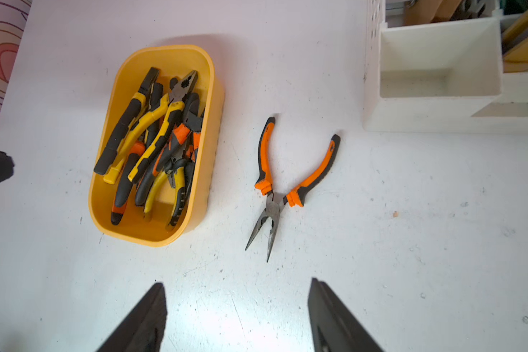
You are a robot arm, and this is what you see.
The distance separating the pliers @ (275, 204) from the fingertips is 8in.
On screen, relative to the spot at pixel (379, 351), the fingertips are higher.
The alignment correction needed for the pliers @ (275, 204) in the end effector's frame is 1in right and 4in down.
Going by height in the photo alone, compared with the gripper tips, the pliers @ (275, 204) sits higher.
